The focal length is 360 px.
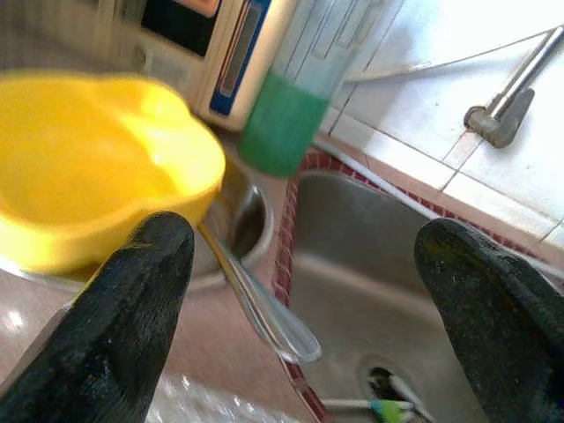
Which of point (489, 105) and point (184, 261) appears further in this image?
point (489, 105)

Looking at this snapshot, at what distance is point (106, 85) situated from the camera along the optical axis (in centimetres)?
19.6

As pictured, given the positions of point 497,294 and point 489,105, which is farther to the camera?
point 489,105

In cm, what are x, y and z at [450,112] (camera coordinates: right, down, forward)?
(22.1, -13.6, 46.5)

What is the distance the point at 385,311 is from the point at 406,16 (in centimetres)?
38.0

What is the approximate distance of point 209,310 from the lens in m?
0.179

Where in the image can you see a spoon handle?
(264, 310)

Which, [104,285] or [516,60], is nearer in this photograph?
[104,285]

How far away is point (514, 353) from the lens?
6.6 centimetres

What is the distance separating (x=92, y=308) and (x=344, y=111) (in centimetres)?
45.5

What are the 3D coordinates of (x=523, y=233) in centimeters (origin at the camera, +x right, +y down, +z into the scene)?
(36.7, 2.8, 53.9)

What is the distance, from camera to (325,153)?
0.425 meters

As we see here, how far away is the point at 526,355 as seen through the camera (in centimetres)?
6.3

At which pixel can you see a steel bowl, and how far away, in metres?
(241, 231), 0.223 metres

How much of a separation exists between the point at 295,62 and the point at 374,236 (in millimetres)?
267

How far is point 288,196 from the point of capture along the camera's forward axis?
31.5 centimetres

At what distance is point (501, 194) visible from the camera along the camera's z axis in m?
0.525

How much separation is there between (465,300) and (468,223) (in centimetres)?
44.3

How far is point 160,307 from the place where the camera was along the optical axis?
0.075 meters
